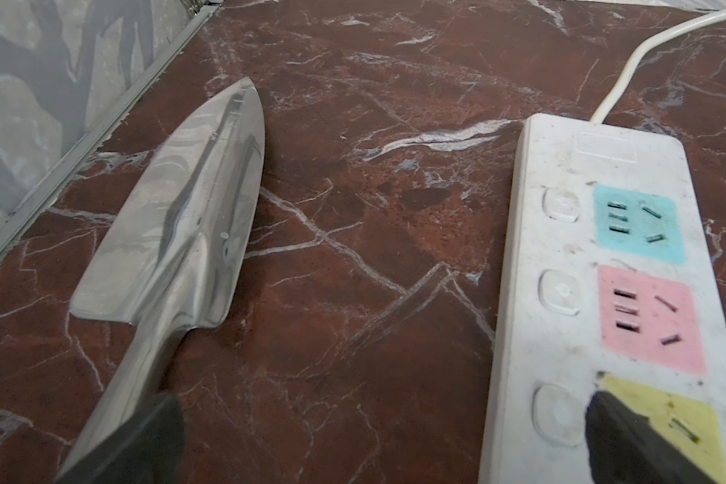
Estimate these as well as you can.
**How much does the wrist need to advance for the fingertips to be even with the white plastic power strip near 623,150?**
5.1 in from the fingertips.

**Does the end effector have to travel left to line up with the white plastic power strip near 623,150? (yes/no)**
no

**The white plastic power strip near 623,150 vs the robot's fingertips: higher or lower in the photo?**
In the photo, the white plastic power strip near 623,150 appears higher than the robot's fingertips.

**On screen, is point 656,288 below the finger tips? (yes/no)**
No.

